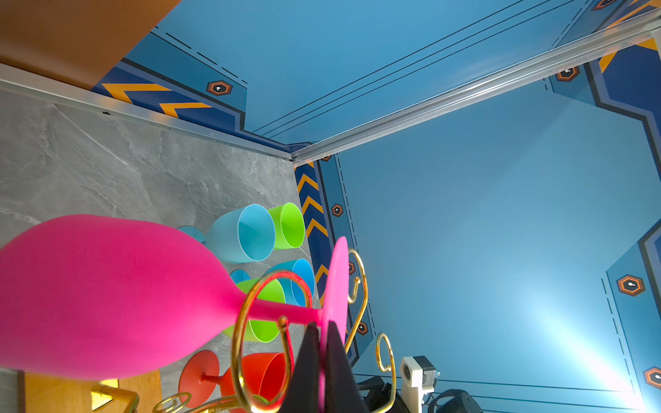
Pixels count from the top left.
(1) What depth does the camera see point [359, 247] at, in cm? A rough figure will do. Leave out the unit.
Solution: 81
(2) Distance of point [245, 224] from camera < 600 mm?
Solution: yep
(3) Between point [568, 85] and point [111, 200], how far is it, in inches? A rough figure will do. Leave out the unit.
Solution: 39
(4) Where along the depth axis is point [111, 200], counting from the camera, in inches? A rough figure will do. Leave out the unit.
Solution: 13
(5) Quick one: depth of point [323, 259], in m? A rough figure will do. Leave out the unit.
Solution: 0.87
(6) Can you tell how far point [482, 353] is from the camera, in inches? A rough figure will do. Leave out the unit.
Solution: 26
